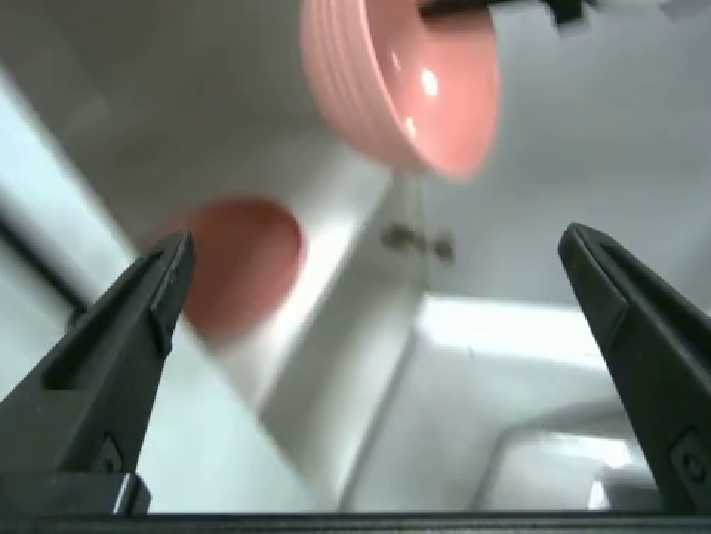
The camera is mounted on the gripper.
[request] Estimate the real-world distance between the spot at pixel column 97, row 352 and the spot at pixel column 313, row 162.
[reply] 49.9 cm
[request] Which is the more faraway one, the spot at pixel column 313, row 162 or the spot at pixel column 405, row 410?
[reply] The spot at pixel column 405, row 410
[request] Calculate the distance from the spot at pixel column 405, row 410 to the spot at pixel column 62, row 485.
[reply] 73.2 cm
